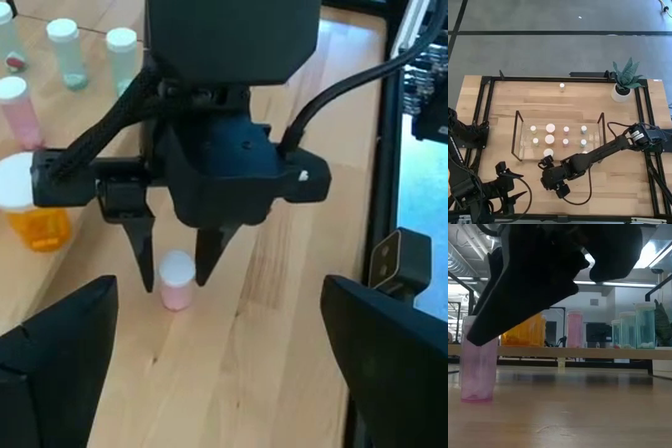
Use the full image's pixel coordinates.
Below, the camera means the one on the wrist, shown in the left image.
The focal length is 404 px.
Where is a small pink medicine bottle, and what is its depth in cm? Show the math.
Position in the image: (175, 279)
Opposite edges: (161, 280), (193, 280)
Span in pixels = 193 - 161 = 32 px
True span ≈ 2.3 cm
Distance from the camera = focal length × true span / span in pixels = 404 × 2.3 / 32 = 29.0 cm
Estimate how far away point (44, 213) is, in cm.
27.2
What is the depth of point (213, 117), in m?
0.196
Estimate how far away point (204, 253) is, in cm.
28.5
